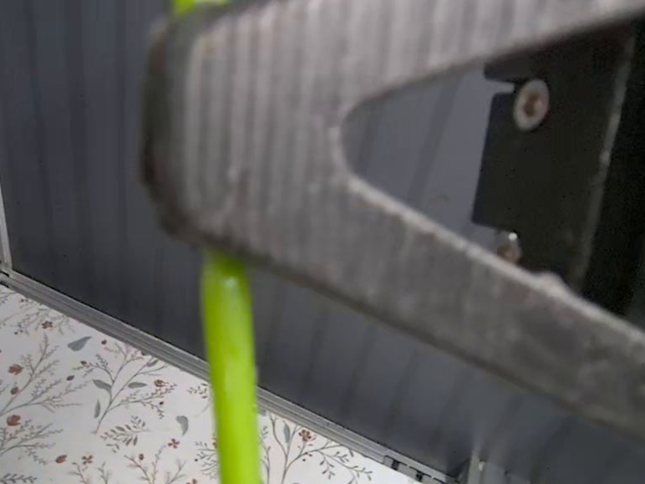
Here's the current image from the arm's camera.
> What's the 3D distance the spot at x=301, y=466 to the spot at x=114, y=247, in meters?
0.364 meters
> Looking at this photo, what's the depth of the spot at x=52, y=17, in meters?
0.620 meters
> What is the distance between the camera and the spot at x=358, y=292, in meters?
0.056 meters
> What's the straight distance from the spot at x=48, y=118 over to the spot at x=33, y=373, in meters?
0.293 meters
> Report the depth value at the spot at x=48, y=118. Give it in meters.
0.680 meters
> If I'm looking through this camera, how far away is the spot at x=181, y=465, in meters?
0.570 meters
